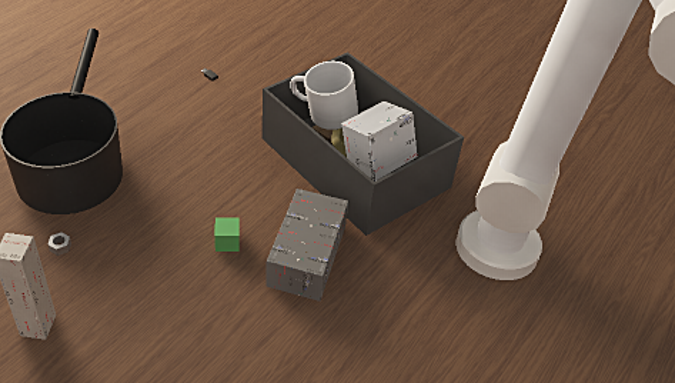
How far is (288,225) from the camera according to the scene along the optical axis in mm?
1212

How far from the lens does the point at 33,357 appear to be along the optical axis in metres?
1.070

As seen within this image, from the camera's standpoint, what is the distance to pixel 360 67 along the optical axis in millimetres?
1442

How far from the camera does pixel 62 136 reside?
1.383 metres

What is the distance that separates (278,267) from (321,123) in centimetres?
30.9

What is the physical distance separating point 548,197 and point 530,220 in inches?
1.65

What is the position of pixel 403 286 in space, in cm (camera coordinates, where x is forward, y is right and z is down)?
(122.7, 10.1, 14.9)

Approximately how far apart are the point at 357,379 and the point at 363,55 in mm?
796

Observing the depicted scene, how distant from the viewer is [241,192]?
1.342 m

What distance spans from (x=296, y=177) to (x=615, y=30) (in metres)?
0.613

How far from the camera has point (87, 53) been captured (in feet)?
4.531

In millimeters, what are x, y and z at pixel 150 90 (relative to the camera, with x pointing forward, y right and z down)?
(1525, -383, -207)

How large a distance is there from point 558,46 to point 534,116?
11.0cm

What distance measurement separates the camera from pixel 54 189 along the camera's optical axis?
1221 mm

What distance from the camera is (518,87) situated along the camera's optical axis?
63.75 inches

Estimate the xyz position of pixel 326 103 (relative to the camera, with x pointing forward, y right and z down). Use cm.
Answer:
(130.6, -2.0, -15.0)

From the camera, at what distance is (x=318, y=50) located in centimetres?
166.6
